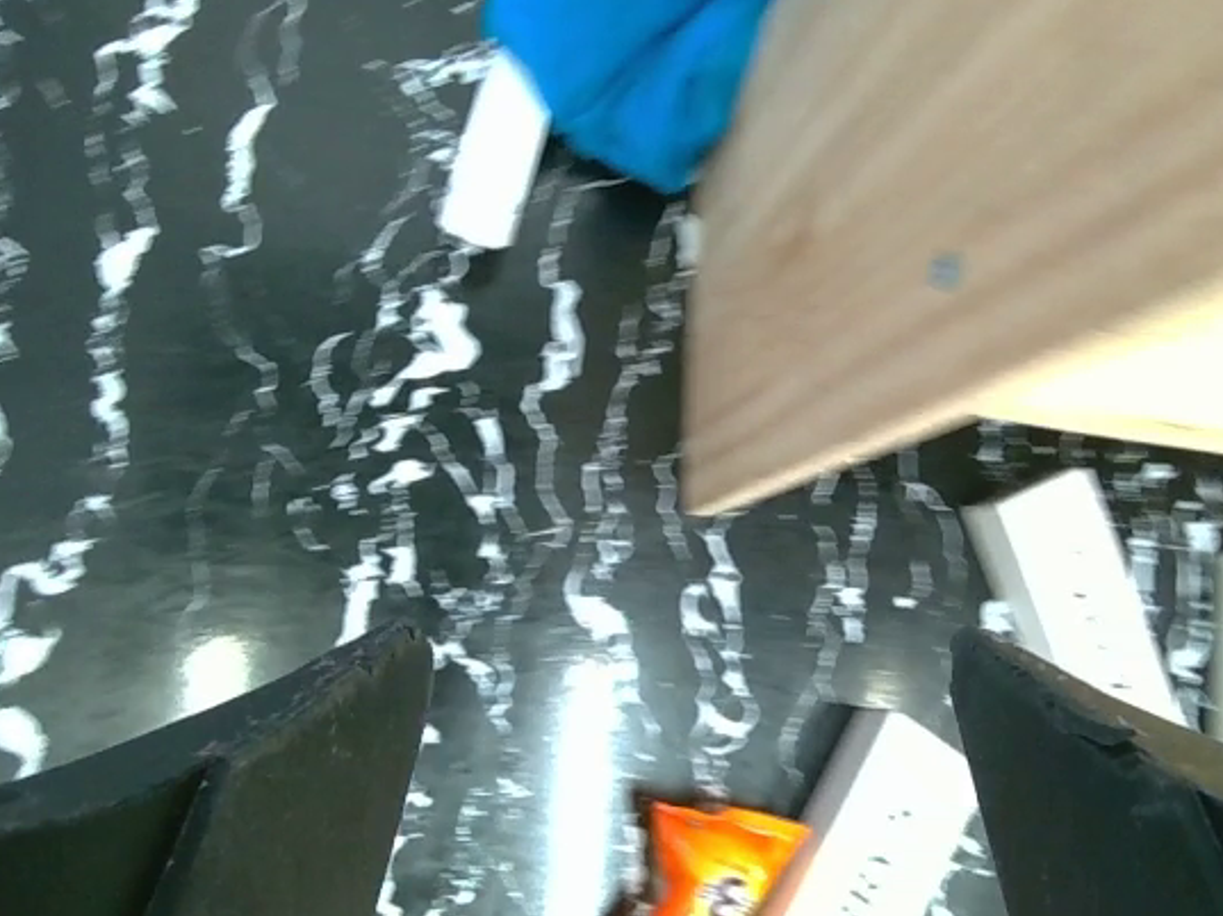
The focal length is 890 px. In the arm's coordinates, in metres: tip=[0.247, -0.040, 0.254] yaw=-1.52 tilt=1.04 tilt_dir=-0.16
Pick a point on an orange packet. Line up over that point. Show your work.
Orange packet: at (720, 857)
Spot straight below the gripper: (505, 644)
Offset right in the picture: about 0.088 m
Offset up in the picture: about -0.087 m
Picture right, in the arm's axes = (cos(yaw), sin(yaw)) = (cos(-1.52), sin(-1.52)) = (0.051, -0.999)
Picture up, in the arm's axes = (-sin(yaw), cos(yaw)) = (0.999, 0.051)
Move = offset right * picture right + offset up * picture up = 0.088 * (0.051, -0.999) + (-0.087) * (0.999, 0.051) = (-0.082, -0.092) m
Target = tip + move = (0.247, -0.040) + (-0.082, -0.092) = (0.165, -0.132) m
Distance to move = sqrt((-0.082)^2 + (-0.092)^2) = 0.123 m
Lined up to begin with (within 0.02 m)? 0.123 >= 0.02, so no
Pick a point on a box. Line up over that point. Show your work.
Box: at (893, 805)
Spot straight below the gripper: (505, 644)
Offset right in the picture: about 0.170 m
Offset up in the picture: about -0.070 m
Picture right, in the arm's axes = (cos(yaw), sin(yaw)) = (cos(-1.52), sin(-1.52)) = (0.051, -0.999)
Picture up, in the arm's axes = (-sin(yaw), cos(yaw)) = (0.999, 0.051)
Move = offset right * picture right + offset up * picture up = 0.170 * (0.051, -0.999) + (-0.070) * (0.999, 0.051) = (-0.061, -0.173) m
Target = tip + move = (0.247, -0.040) + (-0.061, -0.173) = (0.186, -0.213) m
Distance to move = sqrt((-0.061)^2 + (-0.173)^2) = 0.183 m
Lined up to begin with (within 0.02 m)? 0.183 >= 0.02, so no
